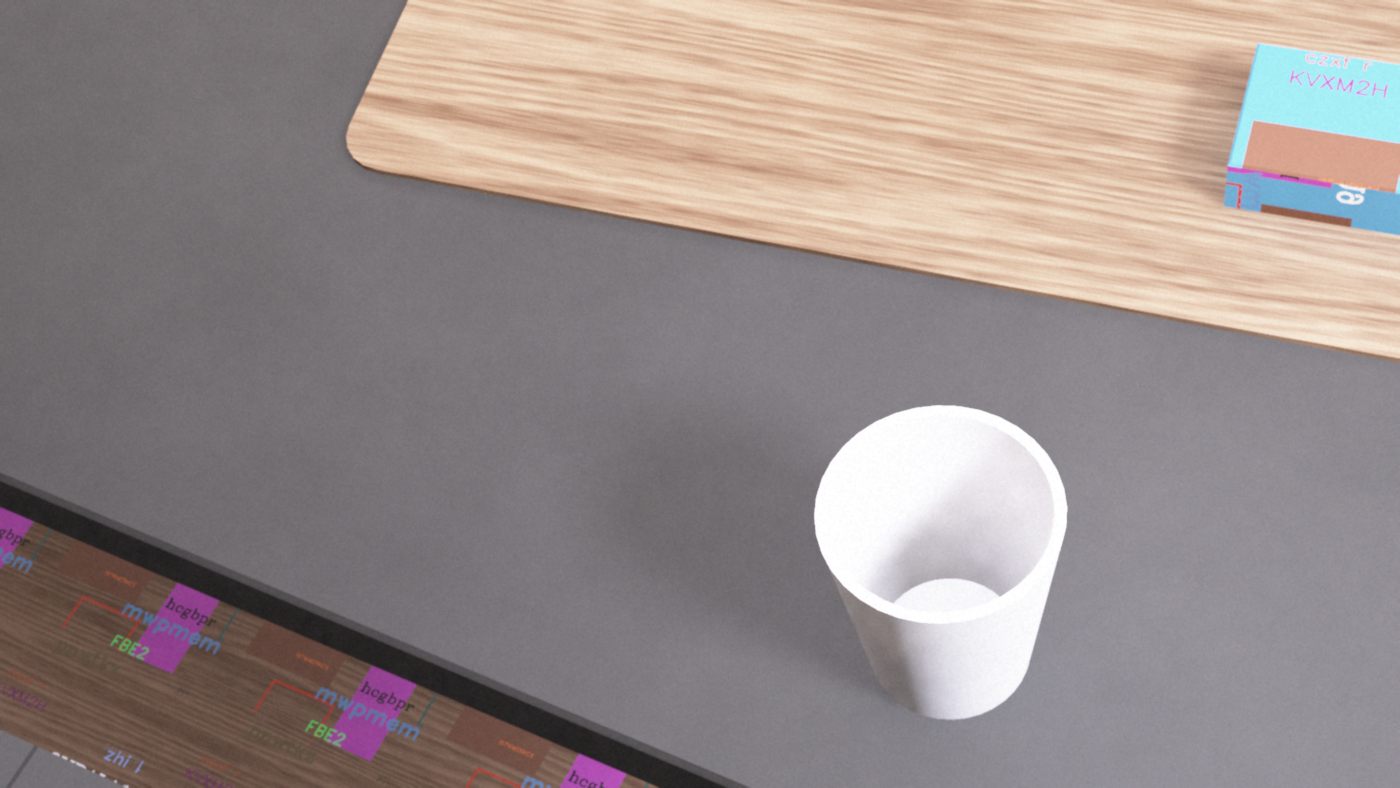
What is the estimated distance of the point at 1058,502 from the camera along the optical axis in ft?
2.27

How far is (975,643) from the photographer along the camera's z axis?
2.280 ft

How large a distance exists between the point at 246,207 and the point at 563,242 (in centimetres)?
11.3

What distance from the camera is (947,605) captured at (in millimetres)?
765

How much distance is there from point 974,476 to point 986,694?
6.3 centimetres

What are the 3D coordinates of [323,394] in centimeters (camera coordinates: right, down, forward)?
(-12.2, 0.0, 83.8)

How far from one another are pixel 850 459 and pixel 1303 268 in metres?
0.19

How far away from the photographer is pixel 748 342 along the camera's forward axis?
83.0 centimetres

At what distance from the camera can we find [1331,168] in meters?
0.81

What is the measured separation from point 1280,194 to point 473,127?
0.896 feet

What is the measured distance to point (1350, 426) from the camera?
30.99 inches

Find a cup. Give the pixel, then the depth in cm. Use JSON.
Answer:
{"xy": [943, 550], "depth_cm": 75.9}

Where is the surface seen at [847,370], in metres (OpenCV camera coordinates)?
(0.047, -0.007, 0.819)

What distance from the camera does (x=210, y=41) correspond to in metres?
0.93

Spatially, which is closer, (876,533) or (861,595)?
(861,595)

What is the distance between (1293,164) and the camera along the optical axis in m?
0.81

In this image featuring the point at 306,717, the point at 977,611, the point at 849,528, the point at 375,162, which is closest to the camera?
the point at 977,611

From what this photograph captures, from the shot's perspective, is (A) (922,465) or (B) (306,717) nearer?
(A) (922,465)
